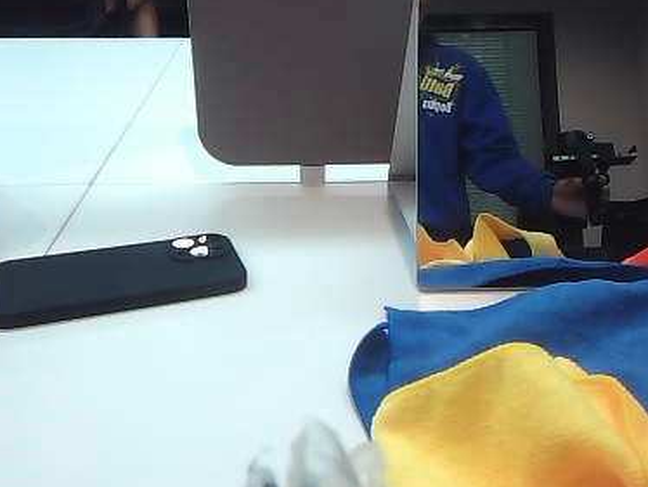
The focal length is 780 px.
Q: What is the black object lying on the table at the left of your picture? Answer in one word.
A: Phone
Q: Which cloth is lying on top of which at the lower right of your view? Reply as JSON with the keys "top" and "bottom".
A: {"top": "yellow cloth", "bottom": "blue cloth"}
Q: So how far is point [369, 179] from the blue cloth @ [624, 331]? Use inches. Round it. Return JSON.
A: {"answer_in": 12}
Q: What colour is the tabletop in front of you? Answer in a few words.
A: It is white
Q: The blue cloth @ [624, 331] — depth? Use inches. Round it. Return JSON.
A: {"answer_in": 18}
